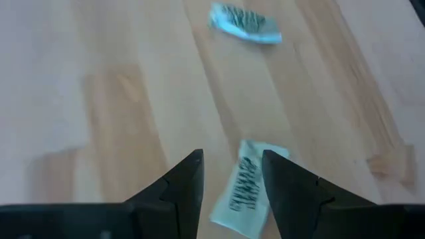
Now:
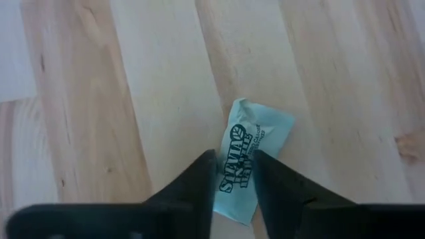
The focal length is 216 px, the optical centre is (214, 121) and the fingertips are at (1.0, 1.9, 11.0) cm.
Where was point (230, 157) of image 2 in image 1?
[239, 182]
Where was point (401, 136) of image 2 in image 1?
[371, 158]
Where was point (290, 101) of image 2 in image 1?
[283, 140]
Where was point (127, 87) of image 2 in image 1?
[157, 133]
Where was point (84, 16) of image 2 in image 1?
[124, 82]
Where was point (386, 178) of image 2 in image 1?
[363, 191]
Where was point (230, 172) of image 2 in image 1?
[238, 194]
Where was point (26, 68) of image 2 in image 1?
[82, 123]
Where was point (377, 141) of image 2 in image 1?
[352, 163]
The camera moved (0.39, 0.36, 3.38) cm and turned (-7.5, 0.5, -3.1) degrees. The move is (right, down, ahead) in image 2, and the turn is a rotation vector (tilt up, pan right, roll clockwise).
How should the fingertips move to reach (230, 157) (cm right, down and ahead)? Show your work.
In image 1: (239, 182)
Lens distortion: small
Corrected for the turn = (239, 182) rotated by (7.5, -0.5, 3.1) degrees = (234, 154)
Parallax in x = 234 - 230 = 4 px, too small to triangulate
Estimated depth ≈ 10.0 cm
Right of the camera = (x - centre x) * depth / focal length = (230 - 214) * 10.0 / 216 = 0.7 cm
Down from the camera = (y - centre y) * depth / focal length = (157 - 121) * 10.0 / 216 = 1.7 cm
Offset = (right, down, depth) - fingertips = (0.7, 1.7, 10.0) - (1.0, 1.9, 11.0) = (-0.3, -0.2, -1.0) cm
Between the fingers? yes
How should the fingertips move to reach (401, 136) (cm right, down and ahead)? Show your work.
In image 1: (371, 158)
Lens distortion: small
Corrected for the turn = (371, 158) rotated by (7.5, -0.5, 3.1) degrees = (364, 137)
Parallax in x = 364 - 401 = -37 px
Pixels from centre = 364 - 214 = 150 px
Depth = (focal length * move right - pixels from centre * move ahead) / parallax = (216 * 0.39 - 150 * 3.38) / (-37) = (84.24 - 507) / (-37) = -422.76 / (-37) = 11.4 cm
Right of the camera = (x - centre x) * depth / focal length = (401 - 214) * 11.4 / 216 = 9.9 cm
Down from the camera = (y - centre y) * depth / focal length = (136 - 121) * 11.4 / 216 = 0.8 cm
Offset = (right, down, depth) - fingertips = (9.9, 0.8, 11.4) - (1.0, 1.9, 11.0) = (8.9, -1.1, 0.4) cm
Between the fingers? no
